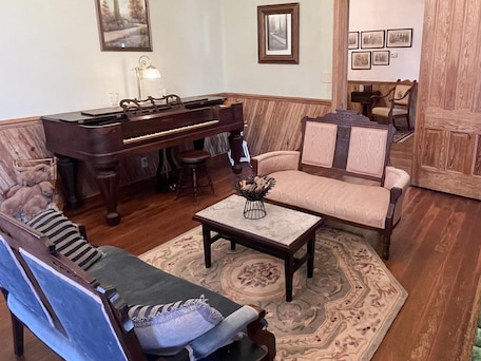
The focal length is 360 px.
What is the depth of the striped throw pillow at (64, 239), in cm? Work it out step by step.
Edges: (39, 213), (95, 264)
Real size ~ 35.2 cm
Size in pixels = sqrt((95 - 39)**2 + (264 - 213)**2) = 76 px
Distance = focal length * real size / size in pixels = 360 * 35.2 / 76 = 166.7 cm
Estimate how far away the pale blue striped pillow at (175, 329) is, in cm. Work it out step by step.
Edges: (132, 329), (222, 318)
Real size ~ 27.8 cm
Size in pixels = sqrt((222 - 132)**2 + (329 - 318)**2) = 91 px
Distance = focal length * real size / size in pixels = 360 * 27.8 / 91 = 110.0 cm
